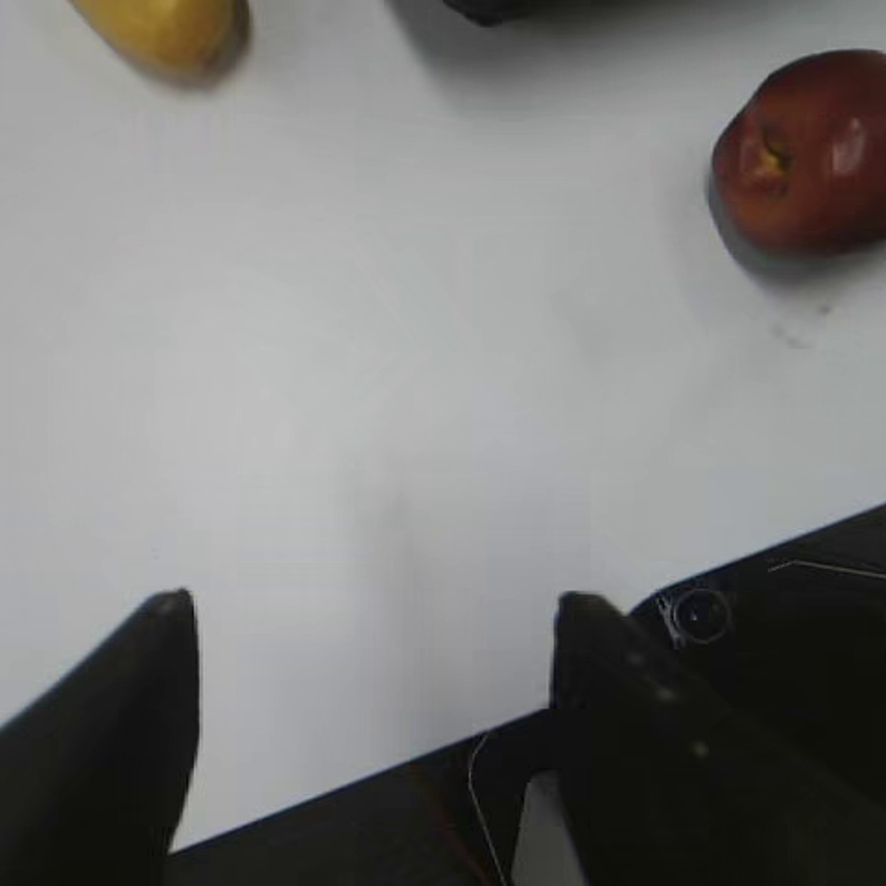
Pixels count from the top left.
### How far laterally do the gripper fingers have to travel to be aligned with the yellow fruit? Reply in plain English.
The TCP must translate sideways to align with the yellow fruit, by 76 millimetres left.

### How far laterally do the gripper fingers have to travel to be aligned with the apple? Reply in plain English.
The TCP must translate sideways to align with the apple, by 149 millimetres right.

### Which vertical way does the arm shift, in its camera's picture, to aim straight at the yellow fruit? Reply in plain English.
Aiming the end effector at the yellow fruit requires, in the camera image, a move up.

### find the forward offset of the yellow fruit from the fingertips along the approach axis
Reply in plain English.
The approach depth from the fingertips to the yellow fruit is about 278 millimetres.

